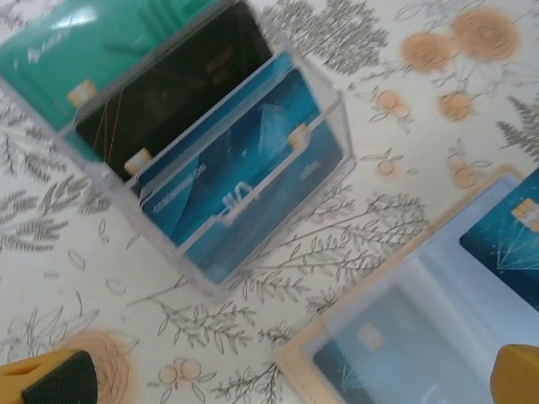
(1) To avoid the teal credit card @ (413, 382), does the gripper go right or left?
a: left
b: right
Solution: a: left
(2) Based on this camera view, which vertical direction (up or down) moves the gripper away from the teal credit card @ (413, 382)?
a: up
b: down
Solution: a: up
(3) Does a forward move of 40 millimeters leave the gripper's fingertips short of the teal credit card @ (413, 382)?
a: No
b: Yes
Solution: b: Yes
